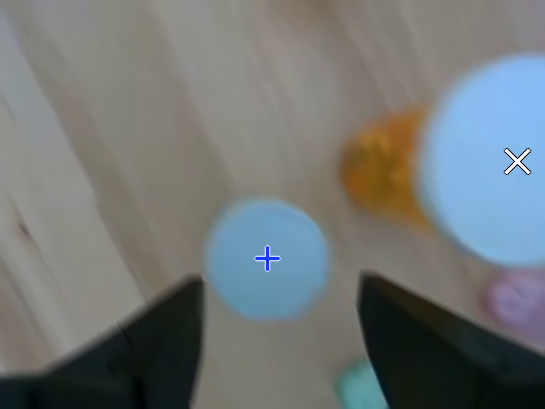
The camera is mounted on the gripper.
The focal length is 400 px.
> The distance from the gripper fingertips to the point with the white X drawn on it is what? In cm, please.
6.2 centimetres.
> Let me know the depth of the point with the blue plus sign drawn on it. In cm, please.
8.5 centimetres.
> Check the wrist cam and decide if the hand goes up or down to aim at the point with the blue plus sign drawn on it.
Up.
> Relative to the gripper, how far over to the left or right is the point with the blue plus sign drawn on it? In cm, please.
0.5 centimetres left.
